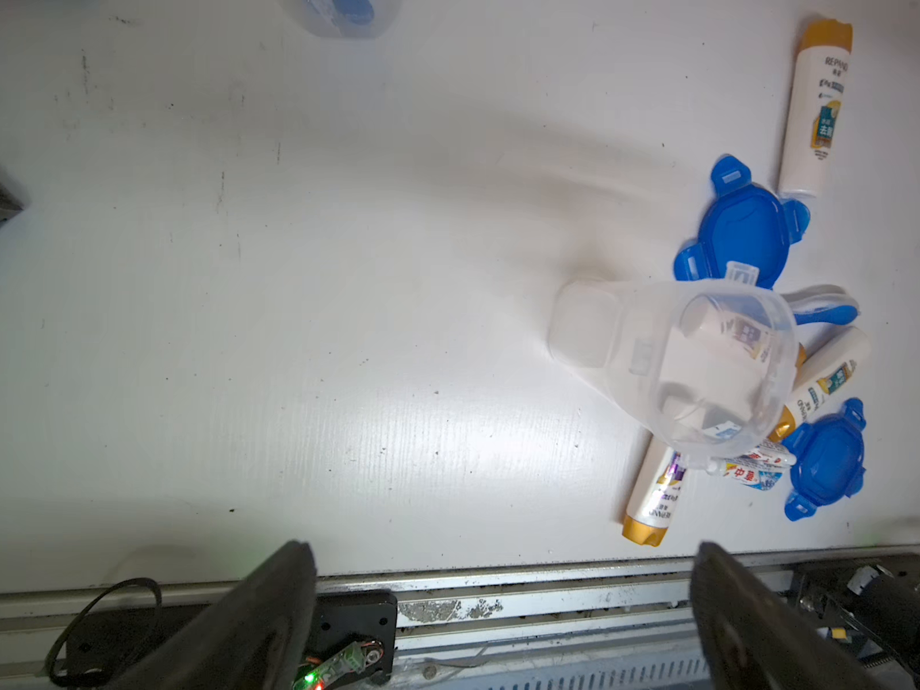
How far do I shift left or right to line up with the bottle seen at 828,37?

Right by 24.6 centimetres.

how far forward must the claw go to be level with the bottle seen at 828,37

29.4 centimetres.

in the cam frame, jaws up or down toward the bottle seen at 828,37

Up.

